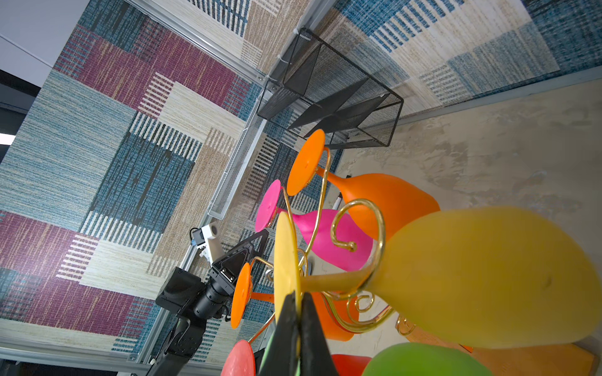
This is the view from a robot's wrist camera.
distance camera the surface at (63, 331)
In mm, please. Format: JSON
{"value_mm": 652}

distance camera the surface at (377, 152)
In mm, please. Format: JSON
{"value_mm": 683}

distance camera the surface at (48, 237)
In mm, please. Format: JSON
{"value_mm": 624}

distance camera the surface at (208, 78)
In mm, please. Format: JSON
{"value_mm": 757}

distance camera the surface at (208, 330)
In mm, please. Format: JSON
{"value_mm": 814}

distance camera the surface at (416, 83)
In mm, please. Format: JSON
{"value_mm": 525}

